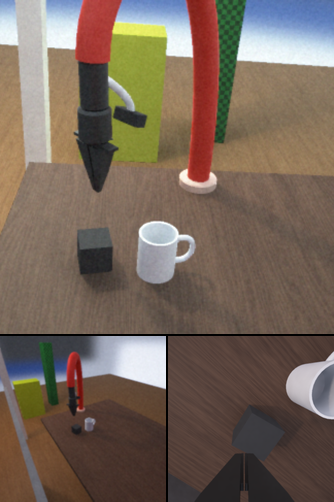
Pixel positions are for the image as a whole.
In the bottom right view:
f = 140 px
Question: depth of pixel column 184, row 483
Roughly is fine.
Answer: 52 centimetres or so.

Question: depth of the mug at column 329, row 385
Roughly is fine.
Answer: 23 centimetres or so.

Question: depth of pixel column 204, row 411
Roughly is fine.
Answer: 25 centimetres or so.

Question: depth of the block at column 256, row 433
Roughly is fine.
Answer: 21 centimetres or so.

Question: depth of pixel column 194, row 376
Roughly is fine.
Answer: 23 centimetres or so.

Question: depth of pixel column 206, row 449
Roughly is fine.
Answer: 27 centimetres or so.

